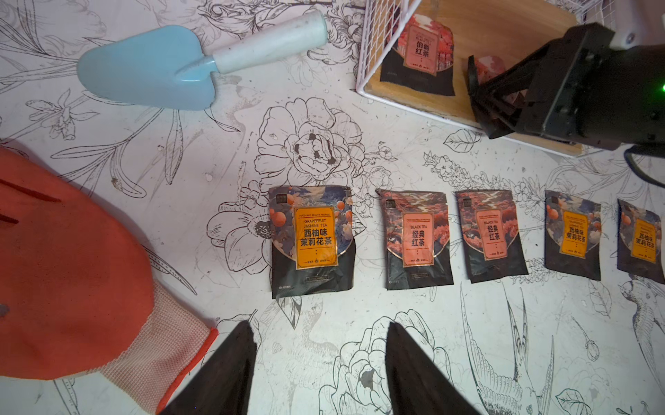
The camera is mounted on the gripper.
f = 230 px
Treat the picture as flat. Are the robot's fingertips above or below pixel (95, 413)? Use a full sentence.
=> The robot's fingertips appear above pixel (95, 413) in the picture.
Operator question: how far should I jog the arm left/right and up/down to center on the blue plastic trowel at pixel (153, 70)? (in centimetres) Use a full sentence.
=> To face the blue plastic trowel head-on, the hand should translate 13.9 cm to the left and 9.4 cm up.
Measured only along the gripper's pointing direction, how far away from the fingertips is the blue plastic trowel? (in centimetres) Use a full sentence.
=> In the pointing direction, the distance still to close between the jaws and the blue plastic trowel is 15.7 cm.
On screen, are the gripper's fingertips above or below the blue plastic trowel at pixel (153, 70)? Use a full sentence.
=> The gripper's fingertips appear below the blue plastic trowel at pixel (153, 70) in the 2D image.
